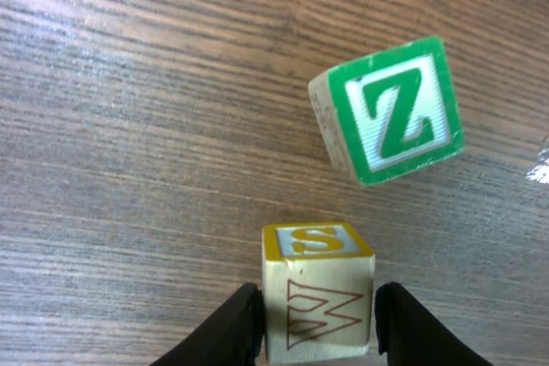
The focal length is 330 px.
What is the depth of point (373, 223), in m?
0.119
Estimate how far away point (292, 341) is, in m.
0.082
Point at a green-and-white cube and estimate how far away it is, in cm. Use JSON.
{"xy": [383, 102], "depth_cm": 7.9}
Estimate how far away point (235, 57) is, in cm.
10.0
